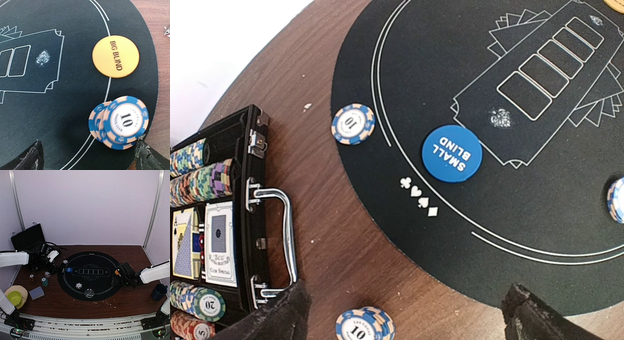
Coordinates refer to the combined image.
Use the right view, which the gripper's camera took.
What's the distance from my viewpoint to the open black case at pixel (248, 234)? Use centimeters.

Around 18.9 cm

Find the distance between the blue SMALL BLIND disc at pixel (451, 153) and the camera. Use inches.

Around 7.4 in

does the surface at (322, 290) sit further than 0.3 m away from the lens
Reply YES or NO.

NO

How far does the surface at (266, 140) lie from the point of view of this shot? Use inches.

Around 9.4 in

